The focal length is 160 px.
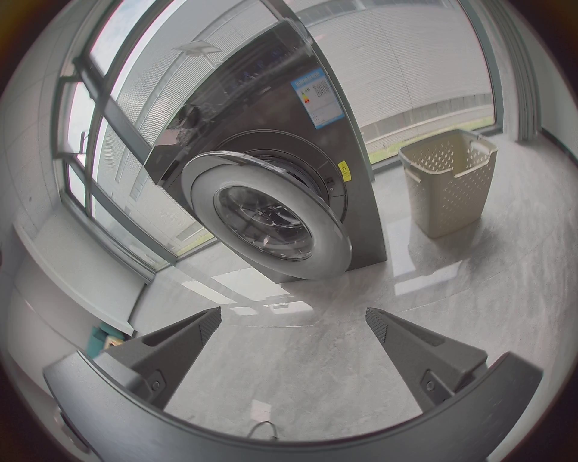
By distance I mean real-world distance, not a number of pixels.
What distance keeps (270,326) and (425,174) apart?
0.90 meters

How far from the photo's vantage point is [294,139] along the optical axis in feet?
1.04

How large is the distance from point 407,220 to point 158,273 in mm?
4008

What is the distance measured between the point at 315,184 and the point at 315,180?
0.40 inches

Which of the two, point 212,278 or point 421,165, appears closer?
point 421,165

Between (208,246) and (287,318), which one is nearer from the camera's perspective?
(287,318)

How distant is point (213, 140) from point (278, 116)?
16.7 cm

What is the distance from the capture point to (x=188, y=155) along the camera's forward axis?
34.9 centimetres

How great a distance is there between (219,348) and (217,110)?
111.8cm

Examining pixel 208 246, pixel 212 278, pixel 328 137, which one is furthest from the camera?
pixel 208 246

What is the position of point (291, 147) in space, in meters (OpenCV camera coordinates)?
(0.005, -0.189, 0.332)

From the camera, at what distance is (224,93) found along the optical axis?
9.49 inches

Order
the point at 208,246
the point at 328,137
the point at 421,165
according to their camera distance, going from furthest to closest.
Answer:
the point at 208,246, the point at 421,165, the point at 328,137

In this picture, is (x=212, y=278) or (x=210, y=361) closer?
(x=210, y=361)

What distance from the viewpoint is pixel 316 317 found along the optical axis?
24.65 inches

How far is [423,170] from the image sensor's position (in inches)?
14.85

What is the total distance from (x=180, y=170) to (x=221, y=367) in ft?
3.25

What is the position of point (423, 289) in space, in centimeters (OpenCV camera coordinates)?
(50.3, 22.0, 45.1)

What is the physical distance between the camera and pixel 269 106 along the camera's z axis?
26.4 centimetres

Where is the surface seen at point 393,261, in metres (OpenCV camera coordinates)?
(0.453, 0.133, 0.593)

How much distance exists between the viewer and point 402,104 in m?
0.70

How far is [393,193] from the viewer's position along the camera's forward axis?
0.83m

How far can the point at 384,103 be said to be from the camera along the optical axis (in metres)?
0.73
